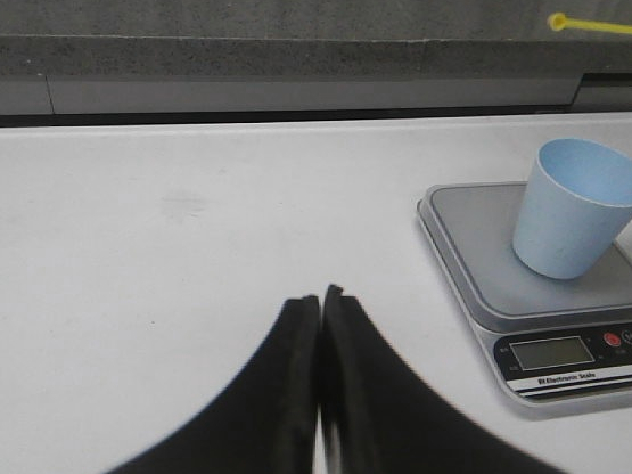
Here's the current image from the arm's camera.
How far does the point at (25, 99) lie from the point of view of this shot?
The depth is 526 mm.

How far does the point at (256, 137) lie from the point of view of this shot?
The depth is 565 mm.

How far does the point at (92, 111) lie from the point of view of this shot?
The depth is 549 mm.

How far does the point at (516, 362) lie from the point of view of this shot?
The depth is 379 mm.

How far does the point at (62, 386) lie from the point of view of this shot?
The depth is 351 mm.

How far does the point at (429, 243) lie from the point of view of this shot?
The depth is 476 mm.

